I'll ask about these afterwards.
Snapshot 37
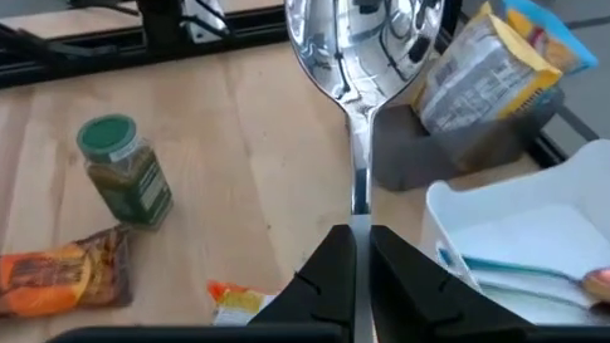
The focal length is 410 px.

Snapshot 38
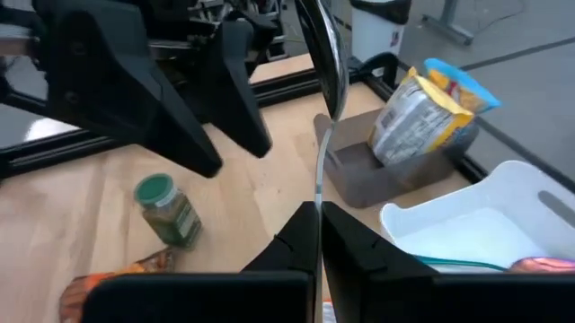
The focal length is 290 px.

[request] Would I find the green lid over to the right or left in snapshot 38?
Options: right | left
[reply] left
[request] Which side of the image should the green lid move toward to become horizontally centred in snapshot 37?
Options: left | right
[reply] right
